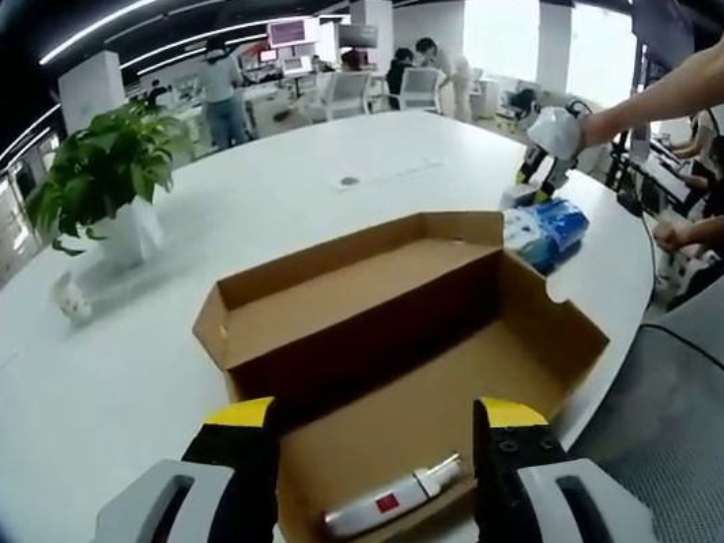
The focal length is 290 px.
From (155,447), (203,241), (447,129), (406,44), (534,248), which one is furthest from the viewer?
(406,44)

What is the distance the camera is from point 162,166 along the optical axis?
0.383 meters

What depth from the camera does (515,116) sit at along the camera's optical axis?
371.5cm

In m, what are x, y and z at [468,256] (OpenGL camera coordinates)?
(0.109, 0.016, -0.281)

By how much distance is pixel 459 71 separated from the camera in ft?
9.867

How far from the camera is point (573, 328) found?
0.218m

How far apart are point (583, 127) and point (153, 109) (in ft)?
2.447

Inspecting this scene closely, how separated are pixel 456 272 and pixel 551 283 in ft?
0.684

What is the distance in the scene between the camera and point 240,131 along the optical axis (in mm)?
2405

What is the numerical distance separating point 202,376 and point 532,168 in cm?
59.6

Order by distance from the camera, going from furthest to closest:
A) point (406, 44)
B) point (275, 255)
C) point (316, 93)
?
1. point (406, 44)
2. point (316, 93)
3. point (275, 255)

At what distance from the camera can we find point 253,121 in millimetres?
2669

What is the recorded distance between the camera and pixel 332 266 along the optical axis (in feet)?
1.216

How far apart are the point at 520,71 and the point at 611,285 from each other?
17.224ft

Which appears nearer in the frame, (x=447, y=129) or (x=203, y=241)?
(x=203, y=241)

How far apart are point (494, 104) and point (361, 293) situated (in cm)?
511.7

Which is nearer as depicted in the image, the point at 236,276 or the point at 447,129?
the point at 236,276

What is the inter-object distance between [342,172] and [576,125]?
19.90 inches

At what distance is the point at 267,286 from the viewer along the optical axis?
1.121 ft

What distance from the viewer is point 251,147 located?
89.8 cm

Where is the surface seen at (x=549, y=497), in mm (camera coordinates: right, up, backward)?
(45, -54, -42)

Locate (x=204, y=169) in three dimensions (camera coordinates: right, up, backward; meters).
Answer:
(-0.508, 0.333, -0.795)
